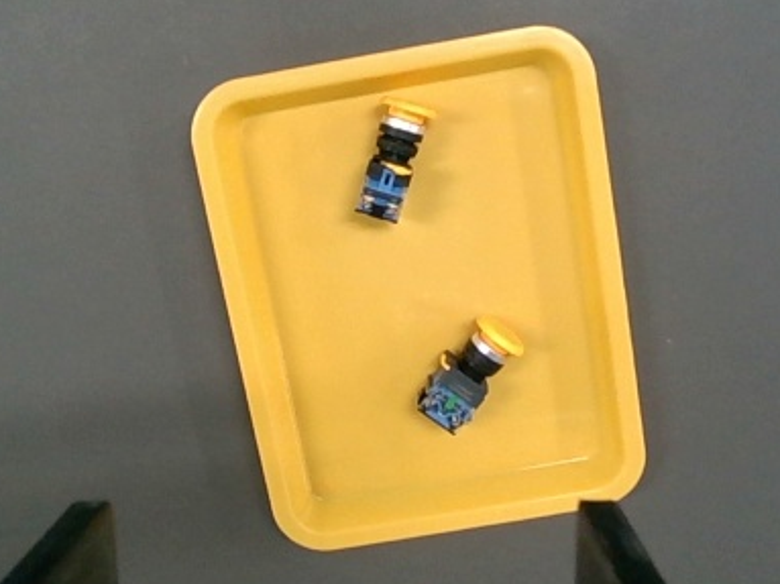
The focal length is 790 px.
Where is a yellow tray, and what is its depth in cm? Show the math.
Location: (347, 304)
Endpoints: (384, 54), (467, 527)
Size in pixels = √((467 − 384)² + (527 − 54)²) = 480 px
Actual size ≈ 33.0 cm
Depth = focal length × actual size / size in pixels = 790 × 33.0 / 480 = 54.3 cm
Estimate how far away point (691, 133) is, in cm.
53.6
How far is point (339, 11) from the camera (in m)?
0.529
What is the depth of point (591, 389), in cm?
56.6
